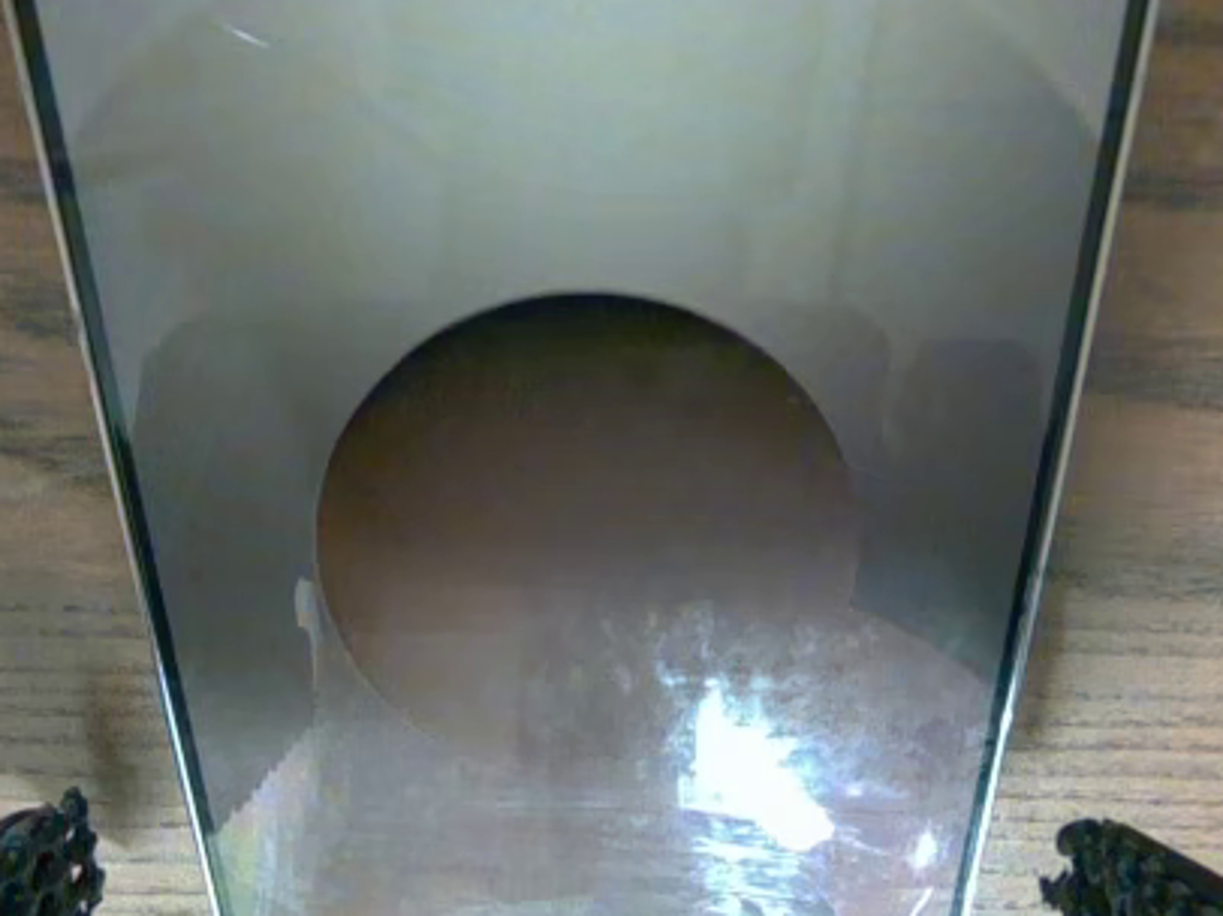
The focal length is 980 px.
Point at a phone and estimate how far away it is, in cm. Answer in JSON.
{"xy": [582, 275], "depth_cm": 8.2}
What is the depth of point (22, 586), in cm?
9.4
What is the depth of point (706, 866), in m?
0.11
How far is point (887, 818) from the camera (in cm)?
10.6
